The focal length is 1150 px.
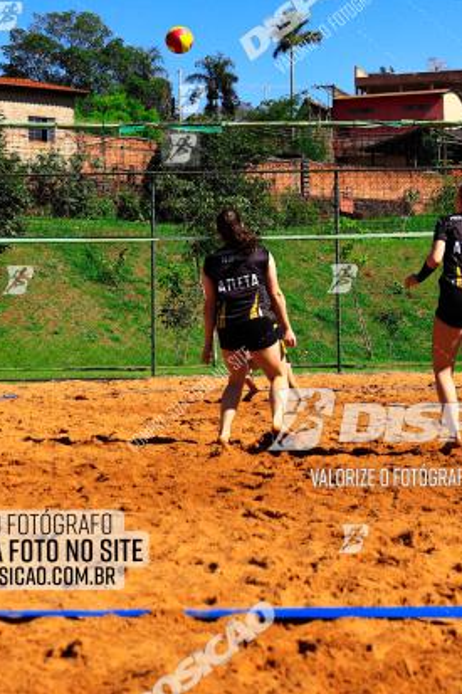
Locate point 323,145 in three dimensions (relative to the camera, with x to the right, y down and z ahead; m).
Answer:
(2.63, -5.72, 32.34)

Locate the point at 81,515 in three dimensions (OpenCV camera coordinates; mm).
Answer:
(-844, 938, 6732)

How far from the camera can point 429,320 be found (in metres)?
24.6

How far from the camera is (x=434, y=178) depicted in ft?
83.6

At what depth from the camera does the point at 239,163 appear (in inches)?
894

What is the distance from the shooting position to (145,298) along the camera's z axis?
80.2 ft

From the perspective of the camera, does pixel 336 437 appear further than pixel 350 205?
No

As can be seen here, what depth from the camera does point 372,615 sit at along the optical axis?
4.98 metres

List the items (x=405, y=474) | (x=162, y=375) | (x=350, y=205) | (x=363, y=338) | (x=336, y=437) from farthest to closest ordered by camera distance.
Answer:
1. (x=350, y=205)
2. (x=363, y=338)
3. (x=162, y=375)
4. (x=336, y=437)
5. (x=405, y=474)

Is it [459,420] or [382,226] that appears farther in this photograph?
[382,226]

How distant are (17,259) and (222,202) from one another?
628cm

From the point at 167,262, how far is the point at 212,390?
11101 mm

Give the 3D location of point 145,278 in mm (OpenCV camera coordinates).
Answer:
(-1836, -1486, 24803)

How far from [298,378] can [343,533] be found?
9.24 meters

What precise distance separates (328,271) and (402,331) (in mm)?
2882

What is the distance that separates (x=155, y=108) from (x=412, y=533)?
2627 inches

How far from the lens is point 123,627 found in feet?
16.2

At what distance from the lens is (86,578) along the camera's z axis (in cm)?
577

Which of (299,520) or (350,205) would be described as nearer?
(299,520)

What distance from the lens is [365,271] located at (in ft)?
84.5

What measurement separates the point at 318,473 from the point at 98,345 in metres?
14.8

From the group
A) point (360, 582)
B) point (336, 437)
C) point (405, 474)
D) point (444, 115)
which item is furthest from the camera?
point (444, 115)

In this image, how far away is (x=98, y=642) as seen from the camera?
4776 millimetres
